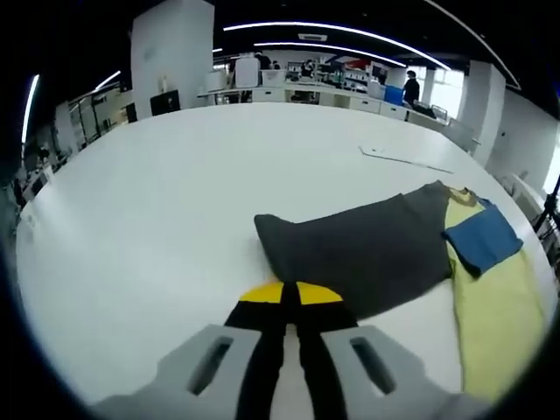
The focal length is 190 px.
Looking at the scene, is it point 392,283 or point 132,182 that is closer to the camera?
point 392,283

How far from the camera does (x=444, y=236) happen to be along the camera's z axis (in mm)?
174

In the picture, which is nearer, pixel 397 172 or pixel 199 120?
pixel 397 172

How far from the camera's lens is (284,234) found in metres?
0.172

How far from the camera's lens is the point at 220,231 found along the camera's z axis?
0.186m

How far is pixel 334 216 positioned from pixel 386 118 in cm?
83.9

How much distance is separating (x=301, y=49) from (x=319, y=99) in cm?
263.8

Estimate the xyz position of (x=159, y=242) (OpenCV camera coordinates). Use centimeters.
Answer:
(-14.3, 4.1, 16.6)

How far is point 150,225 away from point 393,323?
0.279 metres

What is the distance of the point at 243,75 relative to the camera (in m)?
1.691

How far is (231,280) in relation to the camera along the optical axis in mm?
144

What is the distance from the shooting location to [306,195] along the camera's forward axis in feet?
0.785

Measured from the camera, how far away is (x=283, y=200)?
22.9cm

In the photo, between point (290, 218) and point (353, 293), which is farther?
point (290, 218)

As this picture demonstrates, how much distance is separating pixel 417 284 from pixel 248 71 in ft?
7.523

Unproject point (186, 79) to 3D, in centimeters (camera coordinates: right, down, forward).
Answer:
(-131.6, -164.0, 169.6)

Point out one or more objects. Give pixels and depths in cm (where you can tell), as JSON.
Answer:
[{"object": "yellow panel", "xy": [490, 315]}, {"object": "grey sleeve", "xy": [363, 249], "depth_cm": 16.5}, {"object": "white table", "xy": [175, 192], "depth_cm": 23.7}]

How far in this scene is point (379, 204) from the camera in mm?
223
